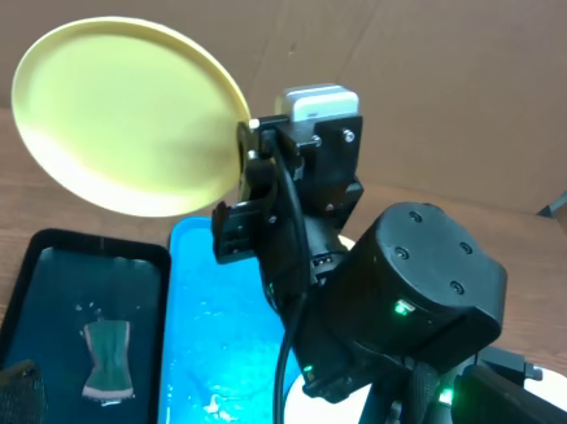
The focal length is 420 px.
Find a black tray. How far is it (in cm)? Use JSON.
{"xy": [74, 284], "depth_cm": 56.1}
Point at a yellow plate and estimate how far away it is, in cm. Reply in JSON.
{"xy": [129, 103], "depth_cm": 32.1}
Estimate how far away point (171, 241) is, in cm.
64.5
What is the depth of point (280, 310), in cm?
26.0
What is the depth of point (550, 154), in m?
0.883
